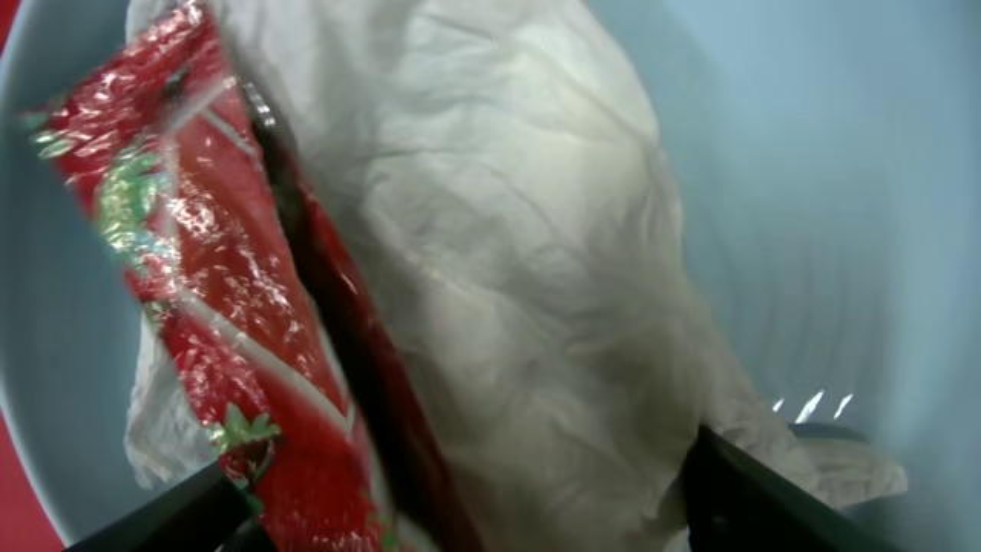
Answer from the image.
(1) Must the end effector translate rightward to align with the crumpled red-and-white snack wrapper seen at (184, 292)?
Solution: No.
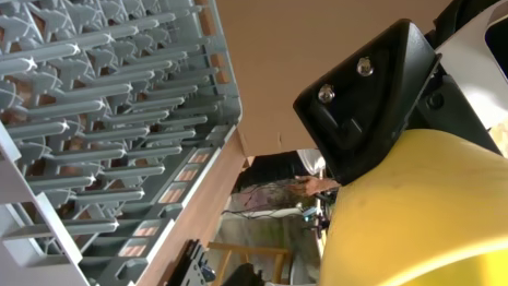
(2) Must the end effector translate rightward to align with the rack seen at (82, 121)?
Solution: No.
